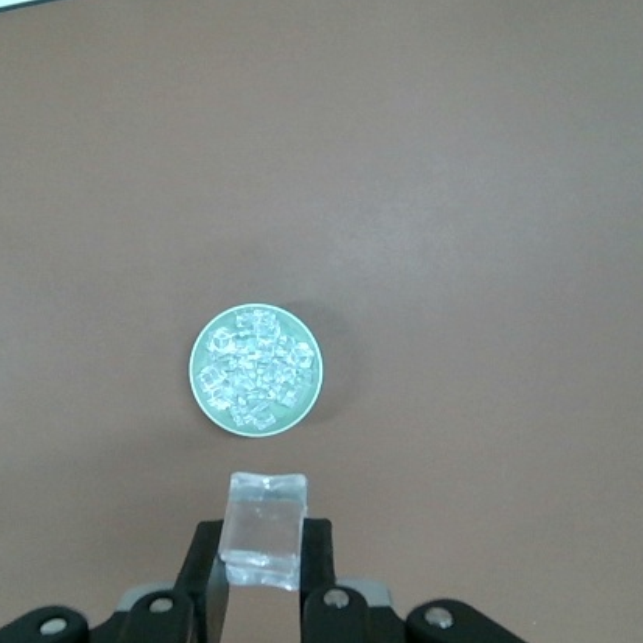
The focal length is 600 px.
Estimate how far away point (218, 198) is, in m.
0.654
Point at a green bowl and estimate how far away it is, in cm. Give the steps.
Location: (287, 416)
Edge pixels: (189, 370), (323, 370)
Apparent span = 323 − 189 = 134 px
Physical span ≈ 13.6 cm
Depth = focal length × physical span ÷ apparent span = 600 × 13.6 ÷ 134 = 60.9 cm
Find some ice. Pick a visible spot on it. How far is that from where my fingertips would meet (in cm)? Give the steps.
Where the fingertips would meet: pixel (262, 553), depth ≈ 16.4 cm
Ice: pixel (265, 506), depth ≈ 15.7 cm
Forward = object depth − fingertip depth = 15.7 − 16.4 = -0.7 cm
Right of the fingertips ≈ 0.1 cm
Down from the fingertips ≈ -1.5 cm
Distance = √(forward² + right² + down²) = √((-0.7)² + 0.1² + (-1.5)²) = 1.7 cm
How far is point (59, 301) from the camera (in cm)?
66.1
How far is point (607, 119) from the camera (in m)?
0.643
